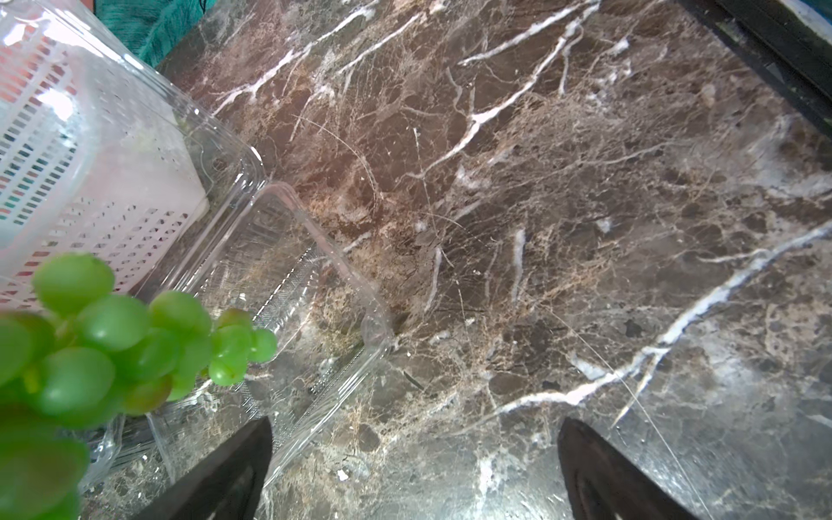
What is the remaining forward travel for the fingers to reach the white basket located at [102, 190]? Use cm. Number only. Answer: 13.6
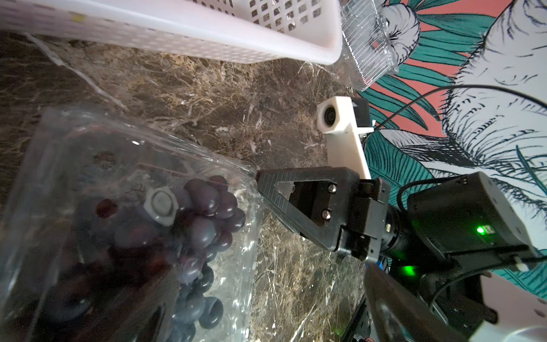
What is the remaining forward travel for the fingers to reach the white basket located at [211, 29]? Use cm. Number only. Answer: 4.4
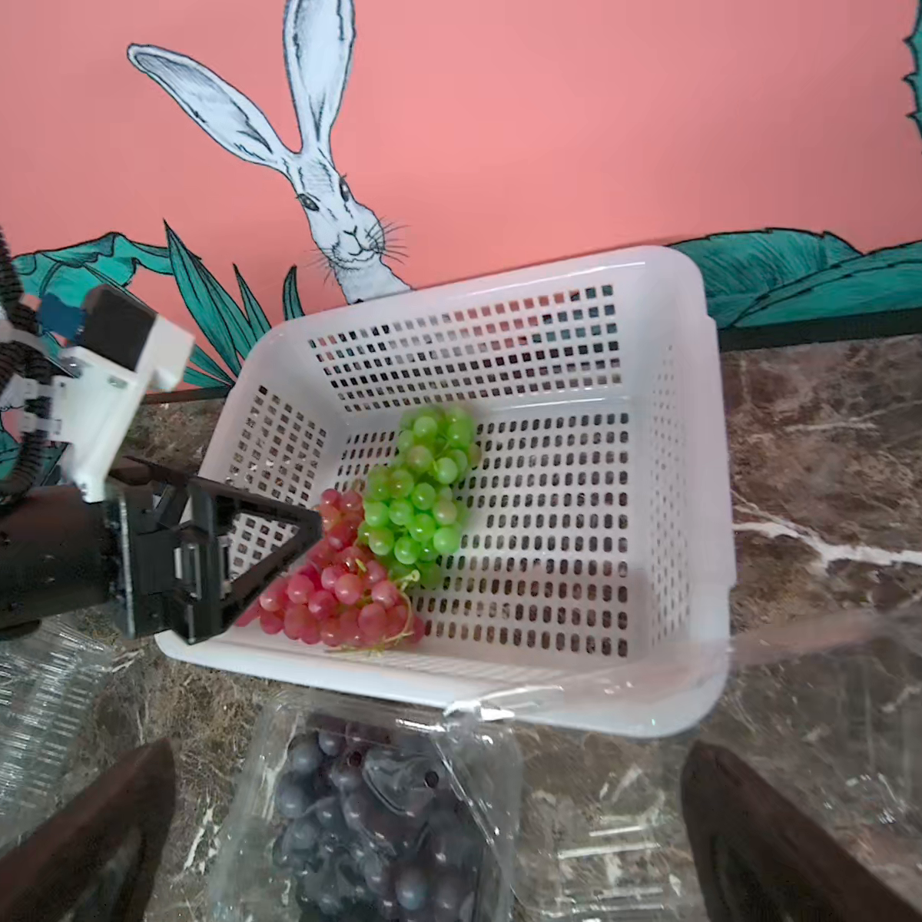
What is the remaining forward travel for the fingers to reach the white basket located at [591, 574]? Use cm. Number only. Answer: 22.7
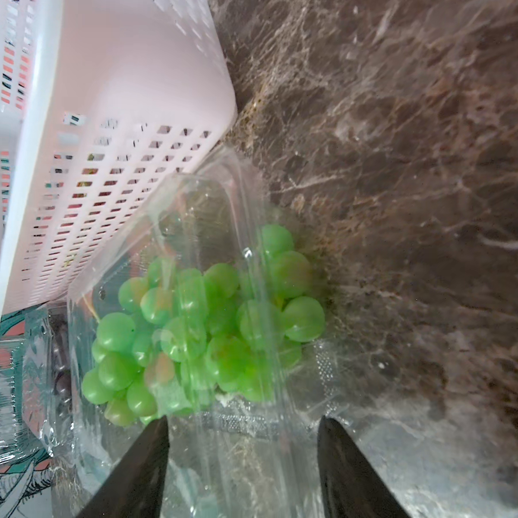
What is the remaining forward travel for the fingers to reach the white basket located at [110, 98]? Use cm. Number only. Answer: 6.2
